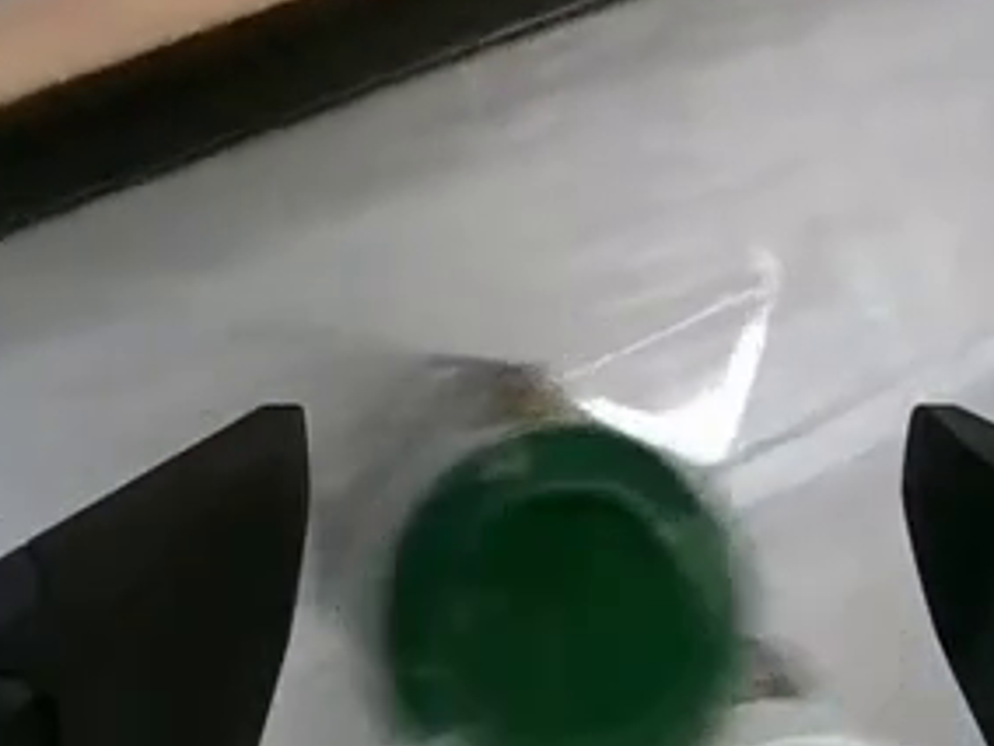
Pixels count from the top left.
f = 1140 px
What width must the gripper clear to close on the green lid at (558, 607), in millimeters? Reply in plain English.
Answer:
The green lid at (558, 607) measures 42 mm across.
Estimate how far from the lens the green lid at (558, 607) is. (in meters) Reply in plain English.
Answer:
The distance from the camera to the green lid at (558, 607) is 0.124 m.
